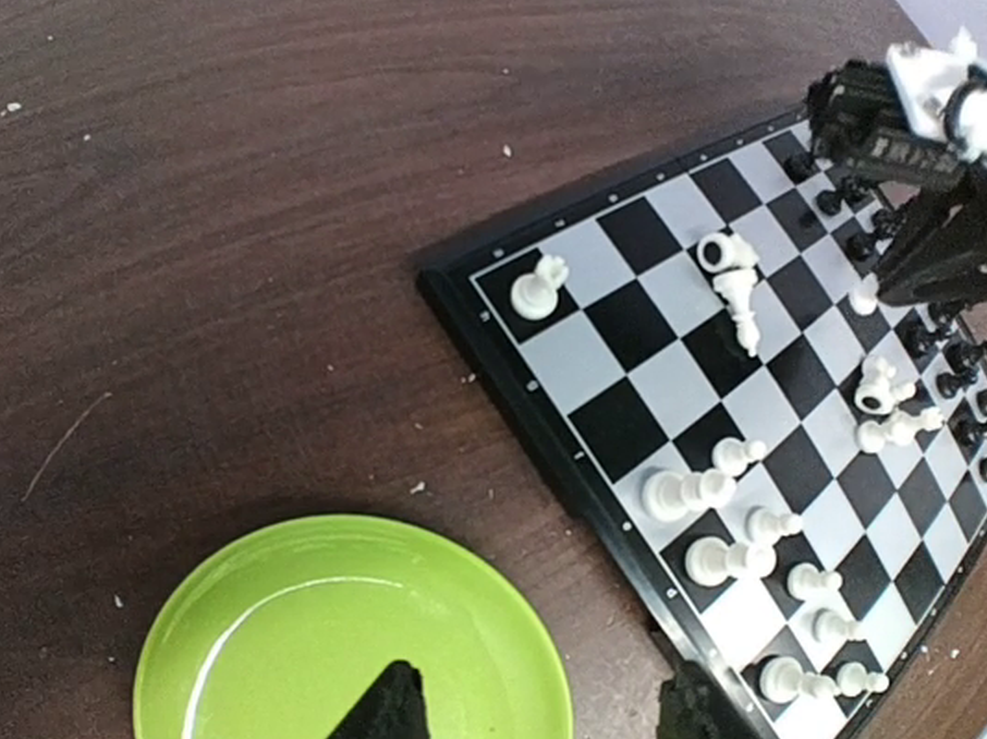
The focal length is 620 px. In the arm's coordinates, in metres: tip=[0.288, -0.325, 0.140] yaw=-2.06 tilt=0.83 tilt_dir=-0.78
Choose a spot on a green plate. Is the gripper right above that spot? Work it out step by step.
Green plate: pixel (272, 638)
Spot straight below the gripper: (439, 638)
Gap right in the picture ≈ -0.059 m
Gap up in the picture ≈ -0.004 m
Picture right, in the arm's axes = (cos(yaw), sin(yaw)) = (cos(-2.06), sin(-2.06)) = (-0.470, -0.883)
Picture up, in the arm's axes = (-sin(yaw), cos(yaw)) = (0.883, -0.470)
Move = gap right × picture right + gap up × picture up = -0.059 × (-0.470, -0.883) + (-0.004) × (0.883, -0.470) = (0.024, 0.054) m
New position = tip + move = (0.288, -0.325) + (0.024, 0.054) = (0.312, -0.271) m
Length of the move = √(0.024² + 0.054²) = 0.059 m
Lined up (within 0.02 m)? 0.059 ≥ 0.02, so no
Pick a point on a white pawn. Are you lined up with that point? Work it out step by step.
White pawn: pixel (535, 290)
Spot straight below the gripper: (439, 638)
Gap right in the picture ≈ 0.027 m
Gap up in the picture ≈ 0.128 m
Picture right, in the arm's axes = (cos(yaw), sin(yaw)) = (cos(-2.06), sin(-2.06)) = (-0.470, -0.883)
Picture up, in the arm's axes = (-sin(yaw), cos(yaw)) = (0.883, -0.470)
Move = gap right × picture right + gap up × picture up = 0.027 × (-0.470, -0.883) + 0.128 × (0.883, -0.470) = (0.100, -0.084) m
New position = tip + move = (0.288, -0.325) + (0.100, -0.084) = (0.388, -0.409) m
Length of the move = √(0.100² + (-0.084)²) = 0.131 m
Lined up (within 0.02 m)? 0.131 ≥ 0.02, so no
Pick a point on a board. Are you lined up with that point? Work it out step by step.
Board: pixel (618, 388)
Spot straight below the gripper: (439, 638)
Gap right in the picture ≈ 0.064 m
Gap up in the picture ≈ 0.095 m
Picture right, in the arm's axes = (cos(yaw), sin(yaw)) = (cos(-2.06), sin(-2.06)) = (-0.470, -0.883)
Picture up, in the arm's axes = (-sin(yaw), cos(yaw)) = (0.883, -0.470)
Move = gap right × picture right + gap up × picture up = 0.064 × (-0.470, -0.883) + 0.095 × (0.883, -0.470) = (0.054, -0.101) m
New position = tip + move = (0.288, -0.325) + (0.054, -0.101) = (0.342, -0.426) m
Length of the move = √(0.054² + (-0.101)²) = 0.115 m
Lined up (within 0.02 m)? 0.115 ≥ 0.02, so no
